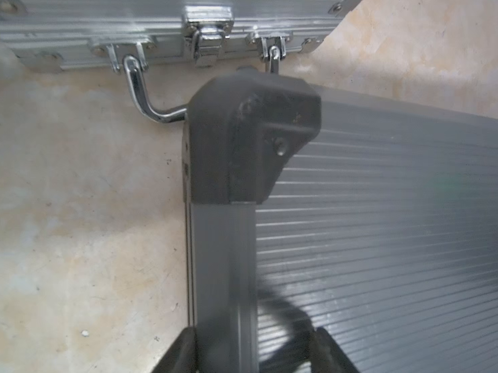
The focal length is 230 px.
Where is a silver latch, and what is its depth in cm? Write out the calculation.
Position in the image: (207, 21)
Edge pixels: (184, 36), (227, 36)
Apparent span = 227 - 184 = 43 px
Real span: about 2.5 cm
Distance from the camera = focal length * real span / apparent span = 230 * 2.5 / 43 = 13.4 cm
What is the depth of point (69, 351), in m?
0.143
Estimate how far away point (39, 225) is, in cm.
13.6
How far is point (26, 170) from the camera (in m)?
0.133
